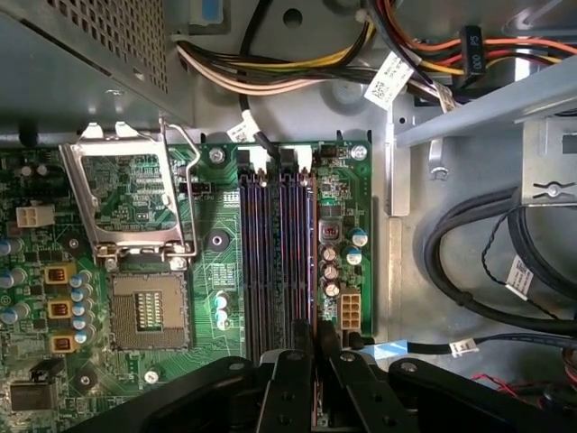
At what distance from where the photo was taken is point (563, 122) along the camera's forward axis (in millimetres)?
139

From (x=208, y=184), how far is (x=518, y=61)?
168 millimetres

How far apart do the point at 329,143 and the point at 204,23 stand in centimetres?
9.0

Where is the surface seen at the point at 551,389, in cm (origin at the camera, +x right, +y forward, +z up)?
(14.0, 18.9, -9.0)

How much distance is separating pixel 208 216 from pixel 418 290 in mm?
124

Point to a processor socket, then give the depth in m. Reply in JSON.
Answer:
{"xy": [149, 312], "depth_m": 0.187}

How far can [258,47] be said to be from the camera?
0.184m

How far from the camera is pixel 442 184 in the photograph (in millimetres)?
197

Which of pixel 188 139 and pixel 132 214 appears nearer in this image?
pixel 188 139

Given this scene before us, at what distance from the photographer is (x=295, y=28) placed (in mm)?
184

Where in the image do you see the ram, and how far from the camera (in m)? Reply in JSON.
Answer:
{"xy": [308, 262], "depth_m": 0.178}

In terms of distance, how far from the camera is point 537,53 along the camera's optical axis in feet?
0.539

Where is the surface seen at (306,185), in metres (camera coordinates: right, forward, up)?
(0.008, 0.175, 0.017)

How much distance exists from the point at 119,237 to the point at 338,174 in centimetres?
11.5

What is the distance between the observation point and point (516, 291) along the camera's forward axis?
0.618 feet

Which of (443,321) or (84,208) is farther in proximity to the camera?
(443,321)

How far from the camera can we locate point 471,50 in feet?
0.503

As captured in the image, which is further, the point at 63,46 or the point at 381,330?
the point at 381,330

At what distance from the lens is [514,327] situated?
0.667 ft
